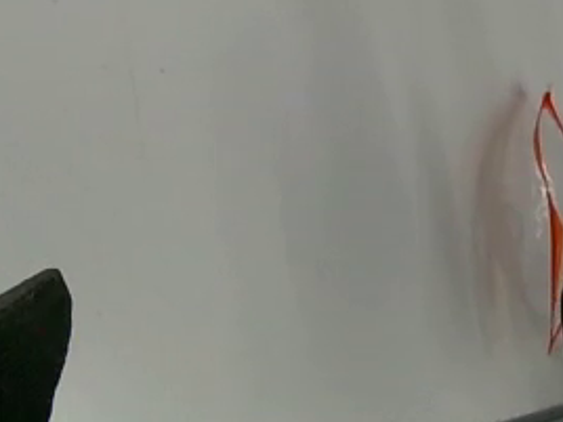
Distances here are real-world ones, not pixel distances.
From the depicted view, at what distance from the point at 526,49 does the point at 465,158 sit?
16.6 cm

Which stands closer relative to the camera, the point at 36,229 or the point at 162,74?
the point at 36,229

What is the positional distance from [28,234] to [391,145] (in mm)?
272

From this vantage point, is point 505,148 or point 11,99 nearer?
point 11,99

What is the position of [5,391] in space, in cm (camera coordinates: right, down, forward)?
(-4.0, 2.6, 11.9)

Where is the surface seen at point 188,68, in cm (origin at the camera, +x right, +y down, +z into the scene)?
(-5.4, -8.3, 46.7)

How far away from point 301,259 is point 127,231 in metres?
0.116

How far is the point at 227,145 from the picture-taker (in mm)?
474

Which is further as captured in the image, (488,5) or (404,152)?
(488,5)

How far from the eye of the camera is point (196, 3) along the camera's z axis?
483mm

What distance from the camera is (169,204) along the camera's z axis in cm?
43.8

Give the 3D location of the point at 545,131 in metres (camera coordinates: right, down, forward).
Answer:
(0.229, -0.071, 0.699)

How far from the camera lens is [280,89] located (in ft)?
1.674

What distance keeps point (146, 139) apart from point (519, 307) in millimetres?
333

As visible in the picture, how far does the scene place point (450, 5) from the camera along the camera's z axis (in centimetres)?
65.8

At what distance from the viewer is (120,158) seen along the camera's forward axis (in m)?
0.426

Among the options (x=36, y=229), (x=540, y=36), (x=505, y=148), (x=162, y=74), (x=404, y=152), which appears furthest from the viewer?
(x=540, y=36)

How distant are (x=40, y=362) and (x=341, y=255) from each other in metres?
0.384

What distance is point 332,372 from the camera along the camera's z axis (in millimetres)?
486

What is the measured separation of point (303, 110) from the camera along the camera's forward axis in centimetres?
52.0

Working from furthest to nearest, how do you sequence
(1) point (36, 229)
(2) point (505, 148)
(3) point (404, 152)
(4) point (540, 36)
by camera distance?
(4) point (540, 36) → (2) point (505, 148) → (3) point (404, 152) → (1) point (36, 229)

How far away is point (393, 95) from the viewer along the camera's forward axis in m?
0.582

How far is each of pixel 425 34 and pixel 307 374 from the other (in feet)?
0.958
